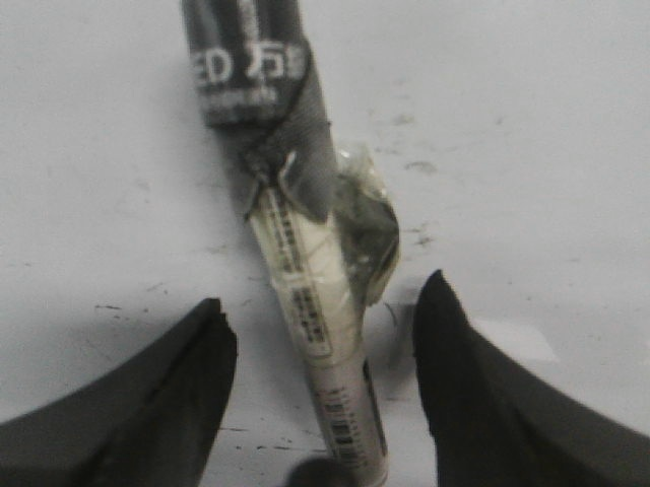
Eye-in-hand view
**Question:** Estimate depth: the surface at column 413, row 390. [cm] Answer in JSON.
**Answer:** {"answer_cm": 13.8}

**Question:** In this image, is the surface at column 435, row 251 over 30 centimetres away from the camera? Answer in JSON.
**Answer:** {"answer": false}

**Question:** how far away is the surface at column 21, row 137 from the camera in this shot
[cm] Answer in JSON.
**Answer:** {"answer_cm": 12.1}

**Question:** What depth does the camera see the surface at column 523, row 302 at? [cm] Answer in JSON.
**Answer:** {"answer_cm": 12.5}

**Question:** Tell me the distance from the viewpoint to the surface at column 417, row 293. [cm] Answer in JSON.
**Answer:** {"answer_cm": 12.7}

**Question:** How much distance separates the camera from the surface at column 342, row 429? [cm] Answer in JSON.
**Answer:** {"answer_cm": 11.4}

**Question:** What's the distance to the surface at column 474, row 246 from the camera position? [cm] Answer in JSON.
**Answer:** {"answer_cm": 12.0}

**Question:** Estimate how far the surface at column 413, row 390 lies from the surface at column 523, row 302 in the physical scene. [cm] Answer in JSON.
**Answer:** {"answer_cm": 3.9}

